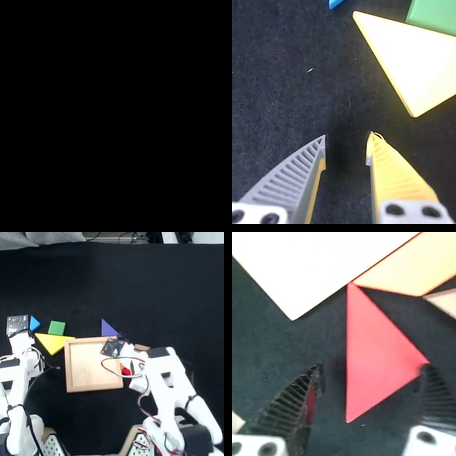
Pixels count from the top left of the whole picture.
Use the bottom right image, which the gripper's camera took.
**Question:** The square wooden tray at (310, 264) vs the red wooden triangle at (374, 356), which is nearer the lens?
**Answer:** The square wooden tray.

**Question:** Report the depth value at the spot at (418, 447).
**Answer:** 7.3cm.

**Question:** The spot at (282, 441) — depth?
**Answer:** 7.4cm.

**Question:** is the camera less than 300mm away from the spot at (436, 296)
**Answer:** Yes.

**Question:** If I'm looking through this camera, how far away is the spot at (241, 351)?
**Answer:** 12.5cm.

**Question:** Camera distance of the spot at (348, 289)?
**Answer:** 10.8cm.

